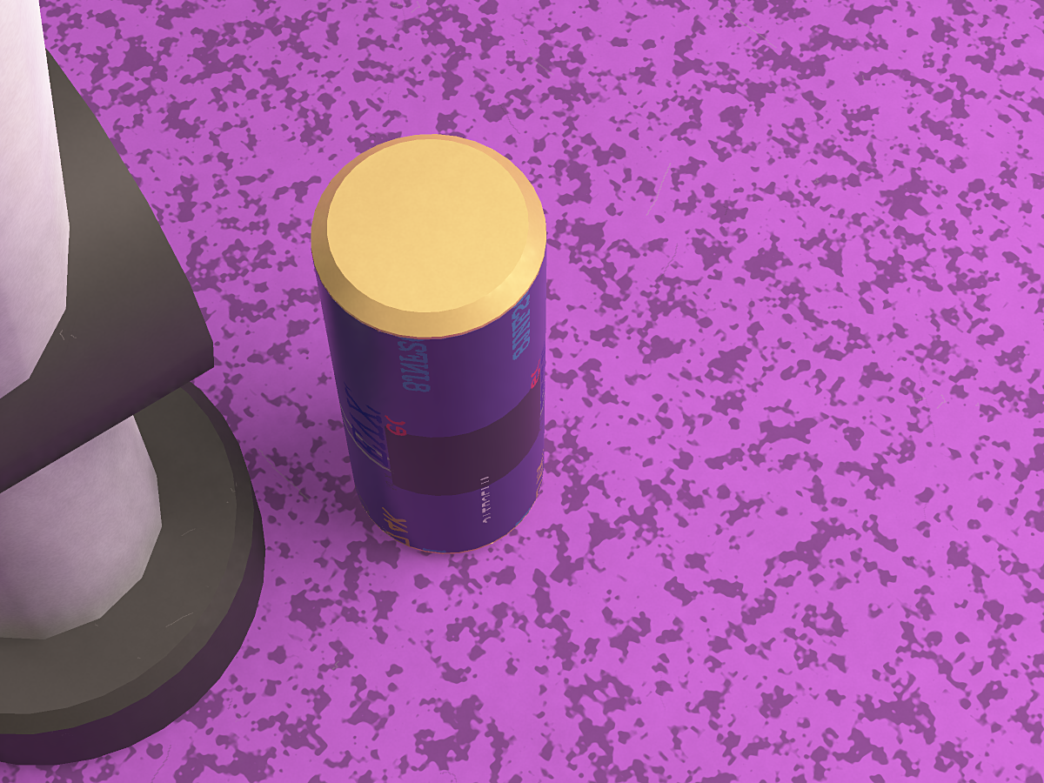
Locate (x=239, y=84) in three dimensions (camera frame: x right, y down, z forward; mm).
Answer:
(-87, -94, 646)

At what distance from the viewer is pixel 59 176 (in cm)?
36.6

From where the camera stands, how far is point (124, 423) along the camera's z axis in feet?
1.630

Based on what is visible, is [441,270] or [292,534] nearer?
[441,270]

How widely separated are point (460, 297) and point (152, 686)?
141 millimetres

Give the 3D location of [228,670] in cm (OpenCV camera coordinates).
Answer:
(-7.9, 7.5, 56.2)

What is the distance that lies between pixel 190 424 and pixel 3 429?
0.459 feet

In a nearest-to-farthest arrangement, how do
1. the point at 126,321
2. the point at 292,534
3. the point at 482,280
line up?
the point at 126,321
the point at 482,280
the point at 292,534

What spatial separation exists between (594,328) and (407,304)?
0.512 ft

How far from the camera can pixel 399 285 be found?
18.14 inches

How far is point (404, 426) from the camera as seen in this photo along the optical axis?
50.2cm

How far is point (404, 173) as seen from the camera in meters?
0.474

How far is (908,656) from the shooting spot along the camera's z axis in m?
0.563

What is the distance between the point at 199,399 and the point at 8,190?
255 mm

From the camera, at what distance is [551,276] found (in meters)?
0.616

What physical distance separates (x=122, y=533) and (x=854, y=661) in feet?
0.647

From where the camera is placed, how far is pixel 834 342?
605mm

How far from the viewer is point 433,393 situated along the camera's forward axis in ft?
1.589

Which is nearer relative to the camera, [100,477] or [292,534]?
[100,477]

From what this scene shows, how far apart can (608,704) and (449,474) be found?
81 mm

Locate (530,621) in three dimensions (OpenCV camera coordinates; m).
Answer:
(0.002, 0.062, 0.568)

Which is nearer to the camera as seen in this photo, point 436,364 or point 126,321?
point 126,321

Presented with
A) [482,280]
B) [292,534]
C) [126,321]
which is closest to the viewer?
[126,321]
